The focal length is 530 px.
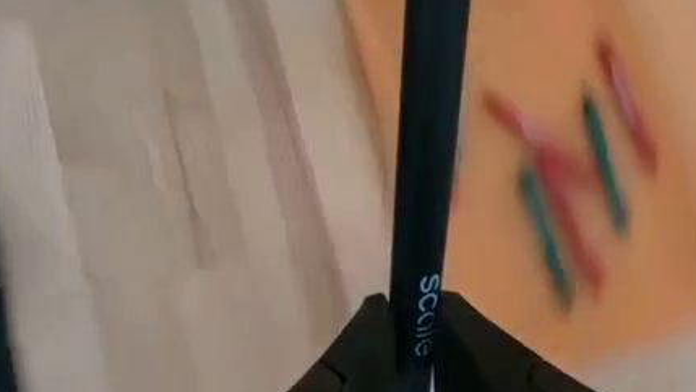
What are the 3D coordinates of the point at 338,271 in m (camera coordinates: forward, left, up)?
(0.301, 0.005, -0.044)

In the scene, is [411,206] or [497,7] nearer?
[411,206]

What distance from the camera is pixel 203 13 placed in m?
0.327

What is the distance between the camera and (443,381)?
0.086m

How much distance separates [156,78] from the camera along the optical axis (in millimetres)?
320

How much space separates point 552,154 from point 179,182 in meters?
0.221

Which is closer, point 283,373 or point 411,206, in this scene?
point 411,206

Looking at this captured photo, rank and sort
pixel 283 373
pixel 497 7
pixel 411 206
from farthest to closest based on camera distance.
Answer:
pixel 497 7 → pixel 283 373 → pixel 411 206

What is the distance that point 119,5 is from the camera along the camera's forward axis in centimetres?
32.7

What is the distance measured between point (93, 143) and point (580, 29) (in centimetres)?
30.3

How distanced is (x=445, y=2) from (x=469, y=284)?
24.1 centimetres

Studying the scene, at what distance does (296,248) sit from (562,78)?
192 mm

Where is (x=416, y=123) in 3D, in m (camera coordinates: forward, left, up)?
(0.086, -0.011, 0.012)

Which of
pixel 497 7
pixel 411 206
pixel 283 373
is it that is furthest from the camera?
pixel 497 7

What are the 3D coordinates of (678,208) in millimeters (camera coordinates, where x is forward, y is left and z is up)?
(310, -199, -7)

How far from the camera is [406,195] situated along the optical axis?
90mm

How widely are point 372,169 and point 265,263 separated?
0.272ft

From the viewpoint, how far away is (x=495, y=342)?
0.262 ft

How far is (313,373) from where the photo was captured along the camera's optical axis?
2.75 inches

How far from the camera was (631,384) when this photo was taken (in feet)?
0.956

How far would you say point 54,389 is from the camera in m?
0.288

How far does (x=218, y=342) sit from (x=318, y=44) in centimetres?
18.6

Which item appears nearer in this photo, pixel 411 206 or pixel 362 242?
pixel 411 206
